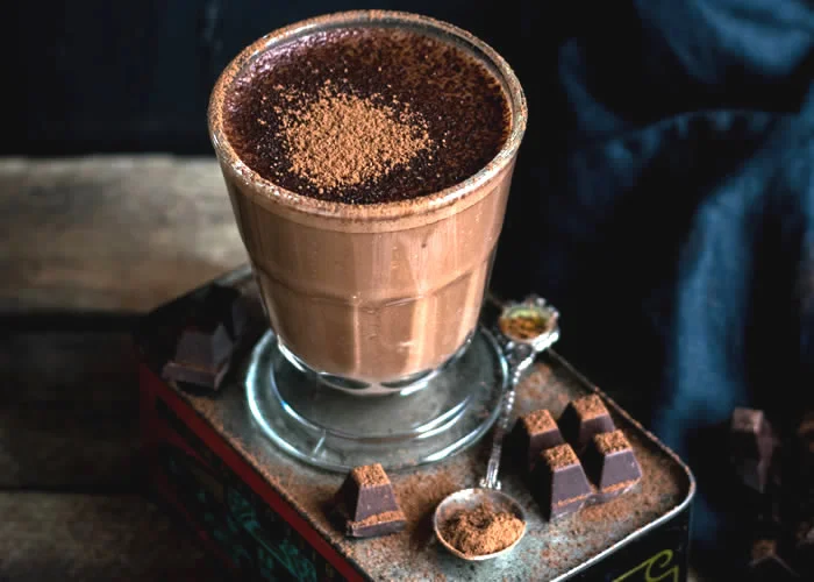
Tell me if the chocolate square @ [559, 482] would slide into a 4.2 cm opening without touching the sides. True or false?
true
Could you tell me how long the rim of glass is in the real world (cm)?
8.1 cm
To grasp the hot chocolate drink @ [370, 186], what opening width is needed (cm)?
9.5 cm
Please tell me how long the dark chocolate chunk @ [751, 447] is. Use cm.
2.5 cm
